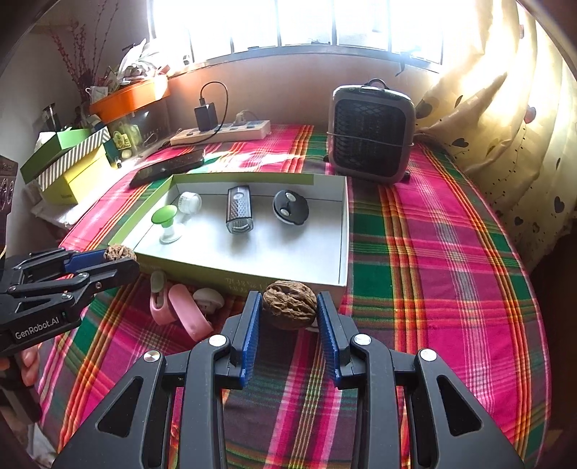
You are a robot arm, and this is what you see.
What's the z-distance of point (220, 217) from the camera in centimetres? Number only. 25.7
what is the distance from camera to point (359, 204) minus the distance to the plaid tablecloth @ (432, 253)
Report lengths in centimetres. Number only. 6.2
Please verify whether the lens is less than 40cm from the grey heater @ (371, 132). Yes.
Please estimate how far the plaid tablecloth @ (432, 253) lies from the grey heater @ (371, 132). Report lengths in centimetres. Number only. 16.6
